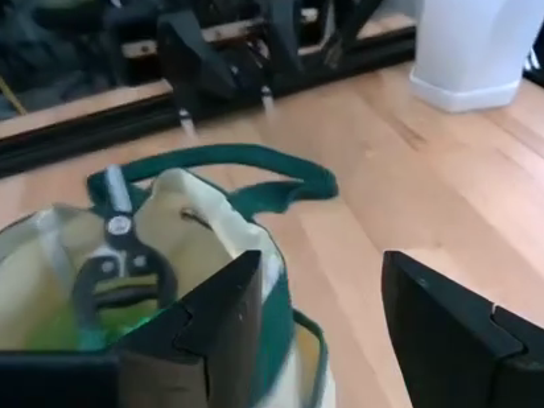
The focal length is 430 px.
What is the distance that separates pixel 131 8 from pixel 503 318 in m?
0.336

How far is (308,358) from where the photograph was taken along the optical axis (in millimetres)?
179

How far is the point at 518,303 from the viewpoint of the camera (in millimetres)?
295

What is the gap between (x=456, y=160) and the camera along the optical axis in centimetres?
42.1

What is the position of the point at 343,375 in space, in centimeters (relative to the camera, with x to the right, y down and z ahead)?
(4.7, 11.2, 27.9)

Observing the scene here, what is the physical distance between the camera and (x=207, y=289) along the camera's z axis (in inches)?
3.18

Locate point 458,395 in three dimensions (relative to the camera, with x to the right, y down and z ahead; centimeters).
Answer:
(3.0, 3.1, 6.8)

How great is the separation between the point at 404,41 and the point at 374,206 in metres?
0.338

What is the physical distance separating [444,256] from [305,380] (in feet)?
0.687

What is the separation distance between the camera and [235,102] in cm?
56.2

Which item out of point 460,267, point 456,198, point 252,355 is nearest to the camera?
point 252,355

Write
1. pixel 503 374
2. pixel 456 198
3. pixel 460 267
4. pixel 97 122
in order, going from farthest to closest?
pixel 97 122
pixel 456 198
pixel 460 267
pixel 503 374

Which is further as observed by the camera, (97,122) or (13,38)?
(13,38)

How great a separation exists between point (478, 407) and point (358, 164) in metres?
0.391

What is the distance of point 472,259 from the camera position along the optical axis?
0.330 m

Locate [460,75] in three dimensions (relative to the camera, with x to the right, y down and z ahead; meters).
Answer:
(0.204, -0.139, 0.454)

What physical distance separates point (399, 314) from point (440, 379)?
0.019 m

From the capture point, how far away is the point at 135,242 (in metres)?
0.220

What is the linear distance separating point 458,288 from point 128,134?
53.4 centimetres

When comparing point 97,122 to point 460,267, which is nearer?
point 460,267

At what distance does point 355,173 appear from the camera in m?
0.432

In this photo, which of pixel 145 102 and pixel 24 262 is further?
pixel 145 102

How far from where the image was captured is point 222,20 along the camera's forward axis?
0.346 metres
